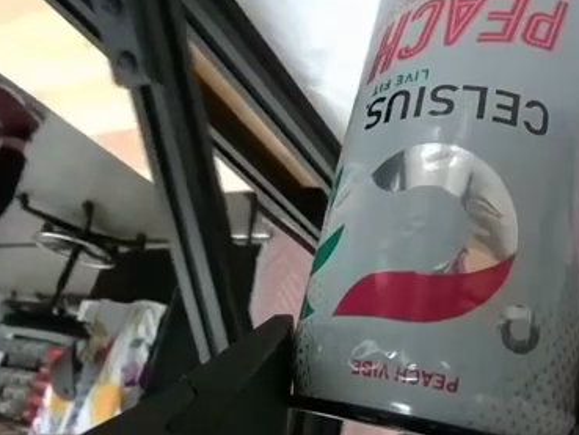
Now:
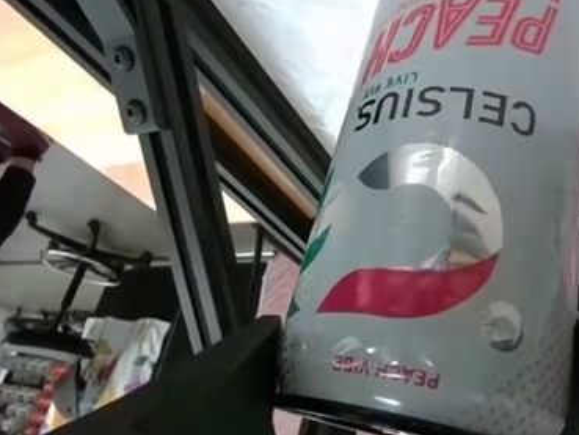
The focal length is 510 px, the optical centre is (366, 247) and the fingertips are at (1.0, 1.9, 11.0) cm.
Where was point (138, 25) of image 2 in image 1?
out of view
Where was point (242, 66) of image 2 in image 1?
[233, 23]
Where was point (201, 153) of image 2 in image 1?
[194, 116]
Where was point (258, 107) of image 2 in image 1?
[250, 67]
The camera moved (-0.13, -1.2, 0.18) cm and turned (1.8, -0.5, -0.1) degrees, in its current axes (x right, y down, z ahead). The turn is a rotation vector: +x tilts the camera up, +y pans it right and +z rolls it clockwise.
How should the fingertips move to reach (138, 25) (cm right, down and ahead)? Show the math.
In image 1: out of view, so can't triangulate
Depth by eye: about 18.0 cm
Right of the camera = (x - centre x) * depth / focal length = (138 - 366) * 18.0 / 510 = -8.0 cm
Down from the camera = (y - centre y) * depth / focal length = (25 - 247) * 18.0 / 510 = -7.8 cm
Offset = (right, down, depth) - fingertips = (-8.0, -7.8, 18.0) - (1.0, 1.9, 11.0) = (-9.0, -9.7, 7.0) cm
Would closing now pinch that exact spot? no
